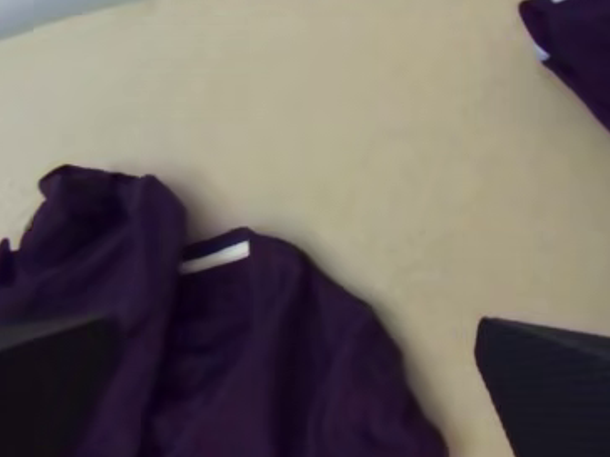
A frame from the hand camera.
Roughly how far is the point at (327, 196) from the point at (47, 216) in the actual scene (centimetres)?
roughly 19.6 cm
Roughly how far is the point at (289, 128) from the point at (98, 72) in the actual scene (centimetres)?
roughly 20.9 cm
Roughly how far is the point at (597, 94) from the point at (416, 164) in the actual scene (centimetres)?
roughly 13.1 cm
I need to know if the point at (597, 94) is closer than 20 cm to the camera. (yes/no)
no
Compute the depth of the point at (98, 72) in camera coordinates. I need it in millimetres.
roughly 495 mm
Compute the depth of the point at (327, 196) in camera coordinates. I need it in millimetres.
roughly 388 mm
